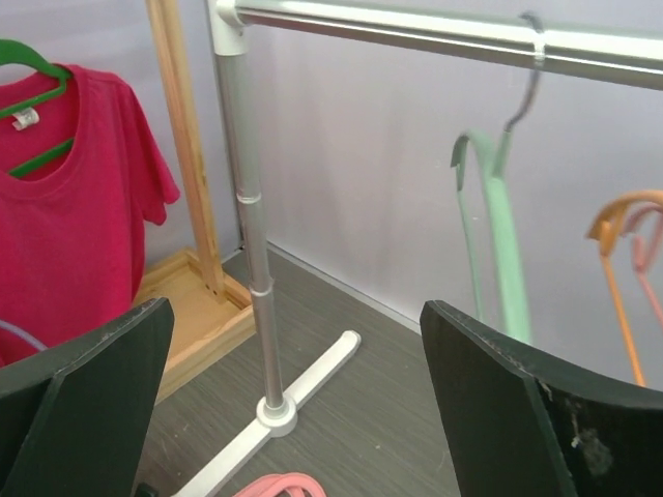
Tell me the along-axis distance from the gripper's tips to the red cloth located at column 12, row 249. 22.7 cm.
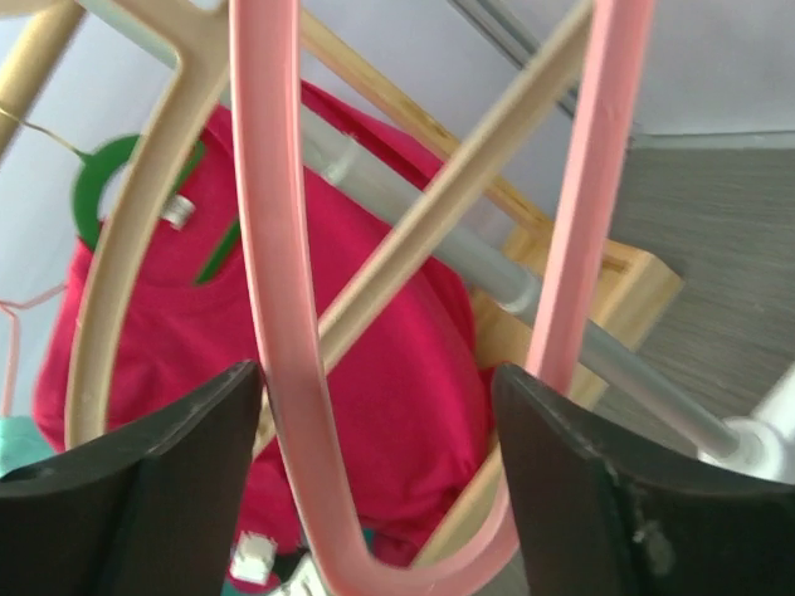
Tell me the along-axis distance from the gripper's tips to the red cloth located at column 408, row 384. 21.7 cm.
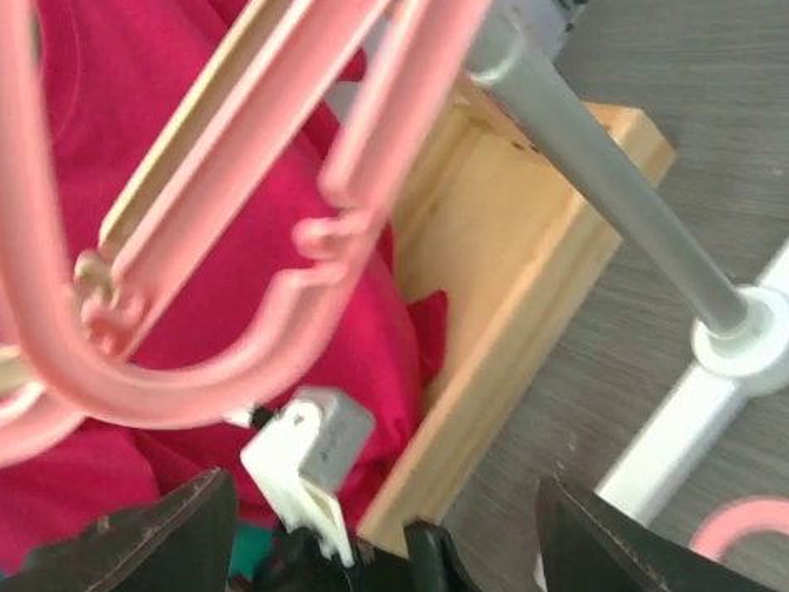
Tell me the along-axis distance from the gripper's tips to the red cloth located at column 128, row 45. 35.2 cm.
